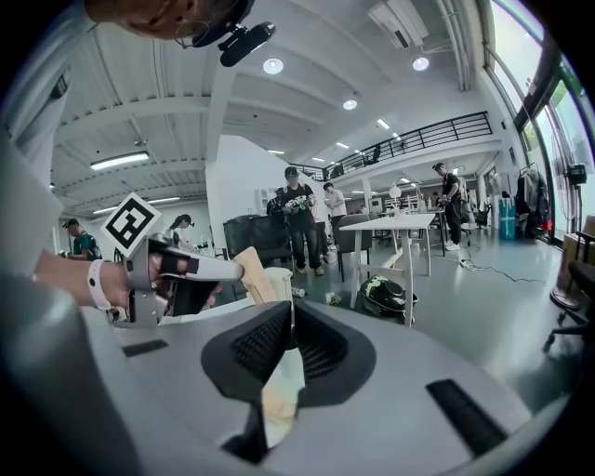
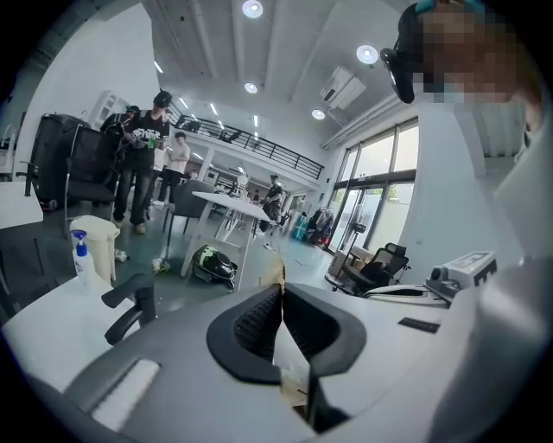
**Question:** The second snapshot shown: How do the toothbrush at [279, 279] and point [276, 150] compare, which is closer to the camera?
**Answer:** toothbrush at [279, 279]

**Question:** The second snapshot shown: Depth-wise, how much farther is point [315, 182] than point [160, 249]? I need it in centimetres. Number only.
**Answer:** 455

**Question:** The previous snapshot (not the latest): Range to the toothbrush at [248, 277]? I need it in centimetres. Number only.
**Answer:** 19

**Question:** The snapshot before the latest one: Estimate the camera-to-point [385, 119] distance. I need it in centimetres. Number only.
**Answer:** 420

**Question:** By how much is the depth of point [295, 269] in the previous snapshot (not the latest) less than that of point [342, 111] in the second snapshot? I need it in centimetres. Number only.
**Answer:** 148

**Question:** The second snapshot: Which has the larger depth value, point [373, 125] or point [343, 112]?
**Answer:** point [343, 112]

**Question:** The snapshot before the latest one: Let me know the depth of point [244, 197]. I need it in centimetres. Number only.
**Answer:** 343

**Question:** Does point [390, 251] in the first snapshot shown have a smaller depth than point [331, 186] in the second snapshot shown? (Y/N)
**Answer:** Y

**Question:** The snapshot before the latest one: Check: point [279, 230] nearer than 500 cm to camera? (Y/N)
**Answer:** Y

